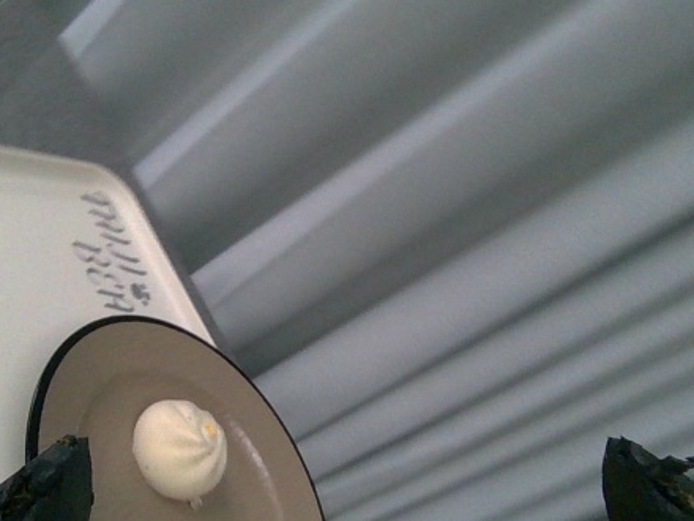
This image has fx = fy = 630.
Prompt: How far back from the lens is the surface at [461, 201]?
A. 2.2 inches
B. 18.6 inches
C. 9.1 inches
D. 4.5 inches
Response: B

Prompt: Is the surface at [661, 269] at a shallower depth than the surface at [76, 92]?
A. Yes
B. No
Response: A

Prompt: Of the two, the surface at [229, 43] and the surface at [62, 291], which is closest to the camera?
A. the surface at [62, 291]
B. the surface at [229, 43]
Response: A

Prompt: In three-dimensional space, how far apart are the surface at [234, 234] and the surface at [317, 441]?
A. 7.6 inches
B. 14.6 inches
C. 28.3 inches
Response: A

